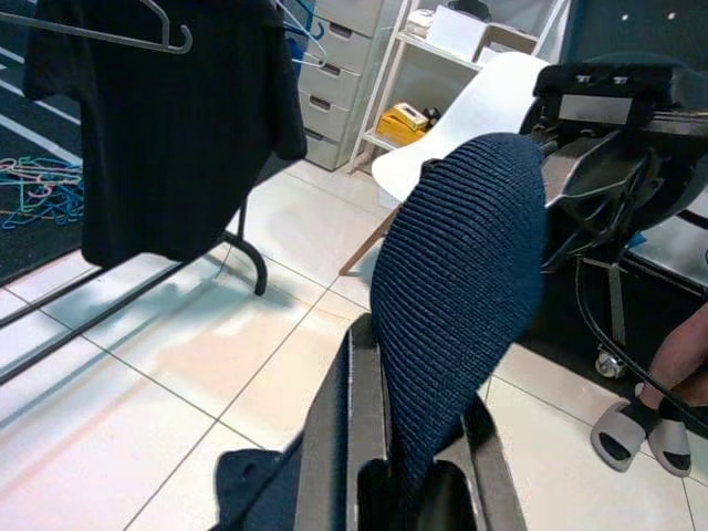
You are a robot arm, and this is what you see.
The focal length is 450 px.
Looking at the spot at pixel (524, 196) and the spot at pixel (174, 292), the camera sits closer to the spot at pixel (524, 196).
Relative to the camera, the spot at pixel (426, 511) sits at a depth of 6.7 cm.
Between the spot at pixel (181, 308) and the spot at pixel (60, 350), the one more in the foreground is the spot at pixel (60, 350).
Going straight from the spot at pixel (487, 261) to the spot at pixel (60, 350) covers 112.4 cm.
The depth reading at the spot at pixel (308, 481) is 6.1 cm.
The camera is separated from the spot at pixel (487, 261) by 7.5 cm.
